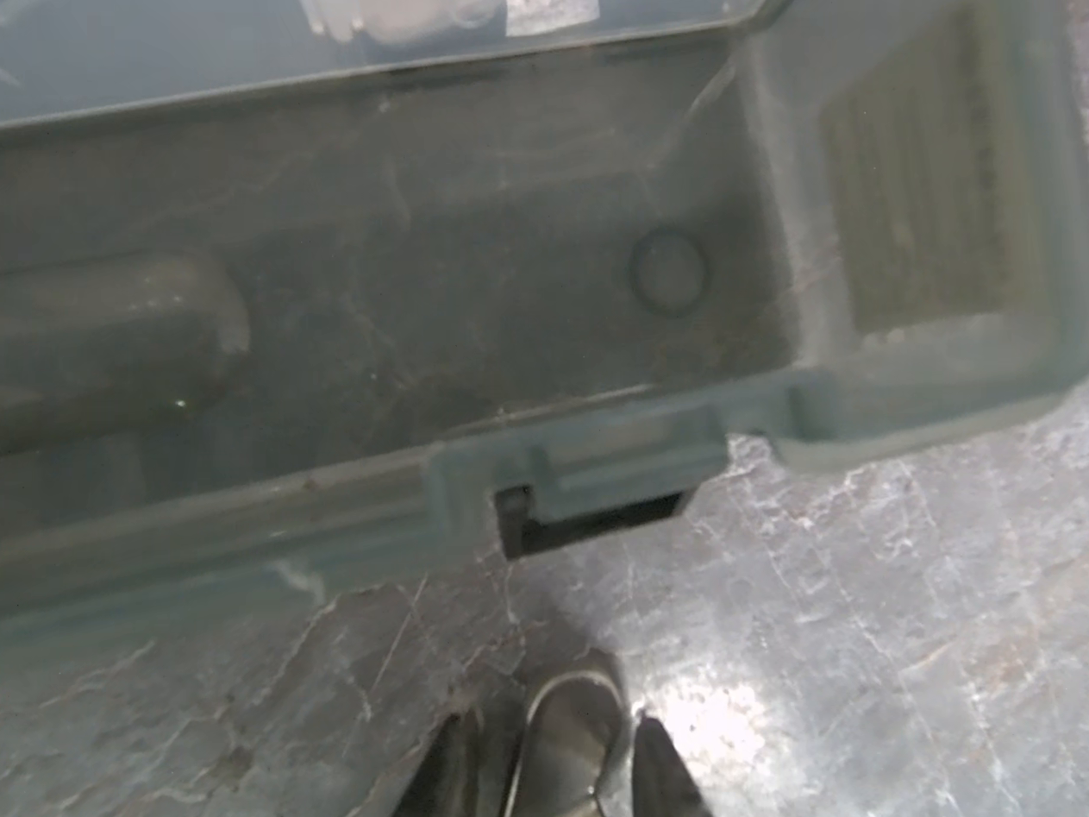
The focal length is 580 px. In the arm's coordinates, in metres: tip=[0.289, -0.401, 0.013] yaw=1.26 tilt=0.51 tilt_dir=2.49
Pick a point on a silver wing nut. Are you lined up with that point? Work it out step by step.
Silver wing nut: at (565, 763)
Spot straight below the gripper: (543, 740)
Gap right in the picture ≈ 0.002 m
Gap up in the picture ≈ 0.000 m
Picture right, in the arm's axes = (cos(yaw), sin(yaw)) = (cos(1.26), sin(1.26)) = (0.306, 0.952)
Picture up, in the arm's axes = (-sin(yaw), cos(yaw)) = (-0.952, 0.306)
Move = gap right × picture right + gap up × picture up = 0.002 × (0.306, 0.952) + 0.000 × (-0.952, 0.306) = (0.001, 0.002) m
Goal = tip + move = (0.289, -0.401) + (0.001, 0.002) = (0.290, -0.399) m
Length of the move = √(0.001² + 0.002²) = 0.002 m
Lined up (within 0.02 m)? 0.002 < 0.02, so yes
